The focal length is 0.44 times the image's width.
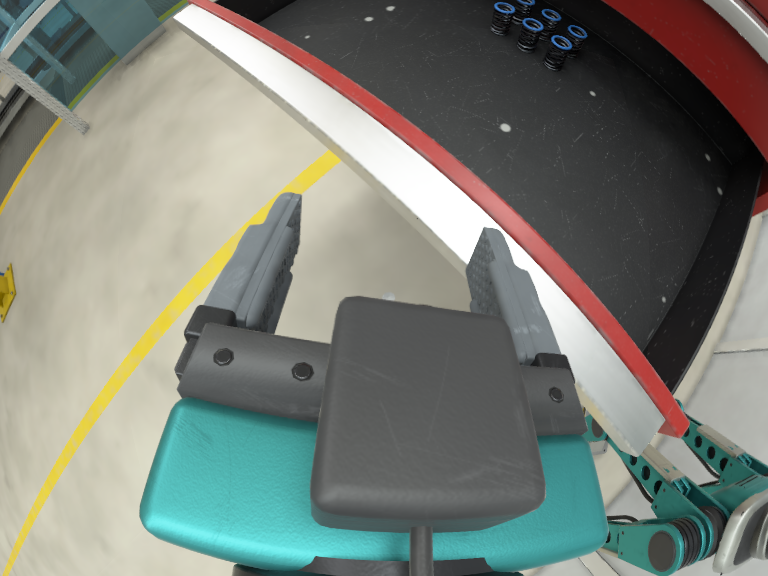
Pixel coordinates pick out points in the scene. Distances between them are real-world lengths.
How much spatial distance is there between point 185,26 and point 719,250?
0.69 m

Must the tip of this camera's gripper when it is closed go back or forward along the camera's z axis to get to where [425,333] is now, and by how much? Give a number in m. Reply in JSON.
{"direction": "back", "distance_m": 0.103}

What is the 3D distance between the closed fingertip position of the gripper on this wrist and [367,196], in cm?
112.7

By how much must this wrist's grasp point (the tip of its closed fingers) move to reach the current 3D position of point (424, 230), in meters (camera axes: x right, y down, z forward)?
(0.024, -0.012, 0.060)

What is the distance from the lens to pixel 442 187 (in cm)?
21.0

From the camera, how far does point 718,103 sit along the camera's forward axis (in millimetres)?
264

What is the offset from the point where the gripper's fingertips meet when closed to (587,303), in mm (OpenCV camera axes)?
(125, 35, 30)

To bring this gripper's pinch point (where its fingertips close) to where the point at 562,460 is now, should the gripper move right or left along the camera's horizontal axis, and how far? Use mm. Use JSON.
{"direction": "right", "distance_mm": 36}

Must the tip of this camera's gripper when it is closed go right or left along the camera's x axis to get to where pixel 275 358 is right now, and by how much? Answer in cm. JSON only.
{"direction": "left", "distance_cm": 2.6}

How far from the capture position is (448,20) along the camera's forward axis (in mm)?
376

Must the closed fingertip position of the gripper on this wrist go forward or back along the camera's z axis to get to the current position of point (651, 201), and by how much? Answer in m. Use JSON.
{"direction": "forward", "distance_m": 0.150}

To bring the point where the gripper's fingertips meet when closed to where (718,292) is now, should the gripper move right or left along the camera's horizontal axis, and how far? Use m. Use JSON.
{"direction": "right", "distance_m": 0.314}

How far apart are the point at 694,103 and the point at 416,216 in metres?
0.52

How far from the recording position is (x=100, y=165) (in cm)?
143.6

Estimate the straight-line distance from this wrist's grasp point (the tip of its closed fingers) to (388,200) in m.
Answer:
0.08

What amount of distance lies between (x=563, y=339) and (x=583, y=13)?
53.9cm

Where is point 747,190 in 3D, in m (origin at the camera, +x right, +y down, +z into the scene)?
(0.456, -0.122, 0.234)

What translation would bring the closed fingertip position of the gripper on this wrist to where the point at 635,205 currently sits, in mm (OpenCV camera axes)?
(286, -69, 150)

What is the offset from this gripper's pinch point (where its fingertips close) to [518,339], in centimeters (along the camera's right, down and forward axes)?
(4.0, 4.2, -5.5)

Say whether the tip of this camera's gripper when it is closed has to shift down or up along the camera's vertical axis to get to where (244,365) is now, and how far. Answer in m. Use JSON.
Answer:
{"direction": "down", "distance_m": 0.042}
